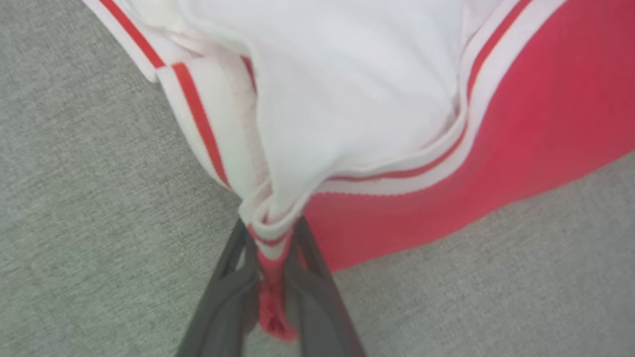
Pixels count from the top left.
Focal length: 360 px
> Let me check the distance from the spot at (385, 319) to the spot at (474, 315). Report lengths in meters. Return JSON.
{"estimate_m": 0.037}
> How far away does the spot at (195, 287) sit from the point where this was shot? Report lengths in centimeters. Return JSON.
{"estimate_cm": 12.4}
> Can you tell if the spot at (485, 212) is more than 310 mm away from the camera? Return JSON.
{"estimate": false}
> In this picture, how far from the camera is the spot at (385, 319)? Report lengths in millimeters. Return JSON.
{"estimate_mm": 139}
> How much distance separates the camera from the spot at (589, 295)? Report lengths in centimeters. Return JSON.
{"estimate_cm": 15.5}
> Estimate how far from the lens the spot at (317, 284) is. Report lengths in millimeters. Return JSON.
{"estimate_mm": 76}
